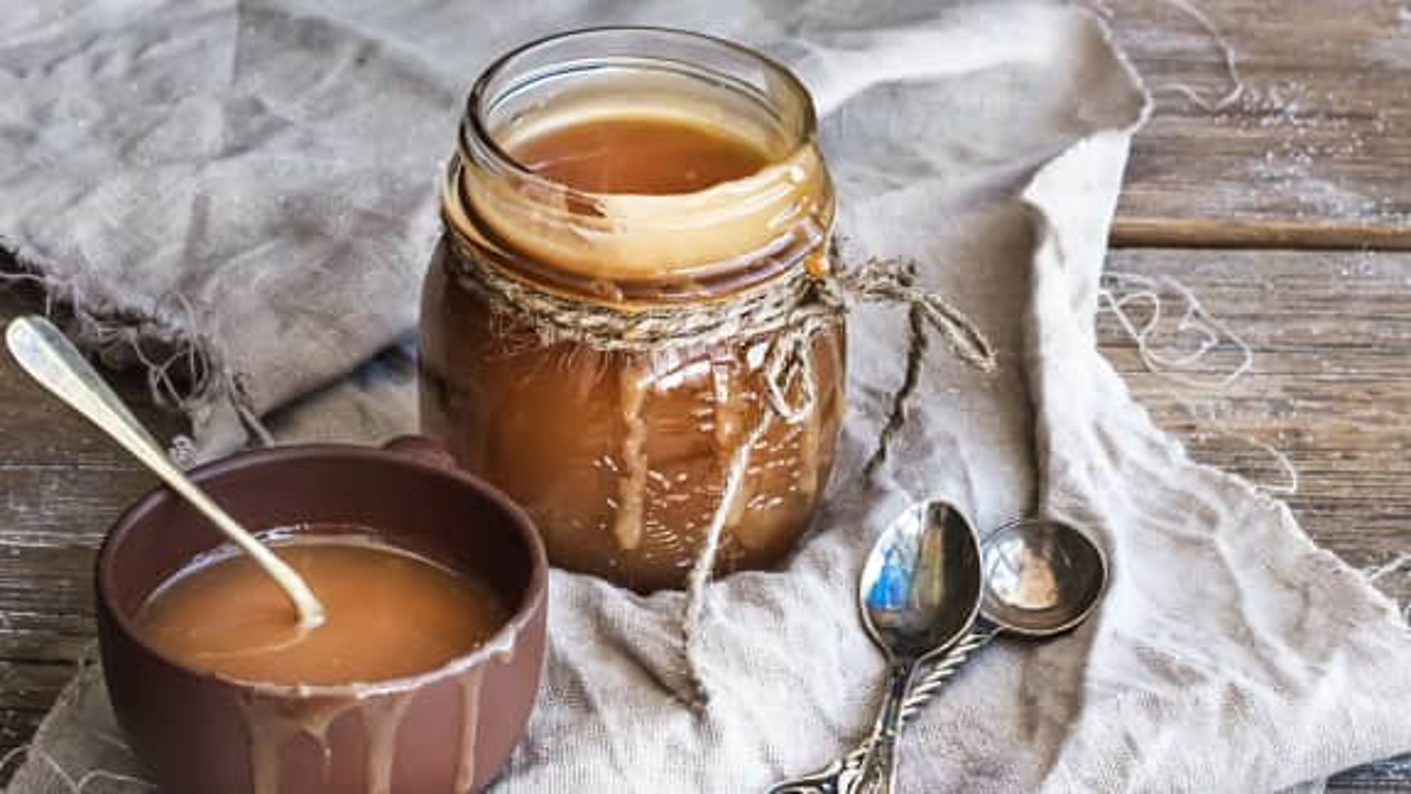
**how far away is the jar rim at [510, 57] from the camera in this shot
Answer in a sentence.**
It's 737 mm away.

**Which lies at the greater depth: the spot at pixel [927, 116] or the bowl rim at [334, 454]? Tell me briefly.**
Probably the spot at pixel [927, 116].

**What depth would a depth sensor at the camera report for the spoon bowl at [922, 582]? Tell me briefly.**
Around 745 mm.

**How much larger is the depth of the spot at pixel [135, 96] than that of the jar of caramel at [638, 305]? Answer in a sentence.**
The spot at pixel [135, 96] sits 224 mm further back.

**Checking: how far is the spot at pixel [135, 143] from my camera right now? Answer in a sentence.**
Its depth is about 899 mm.

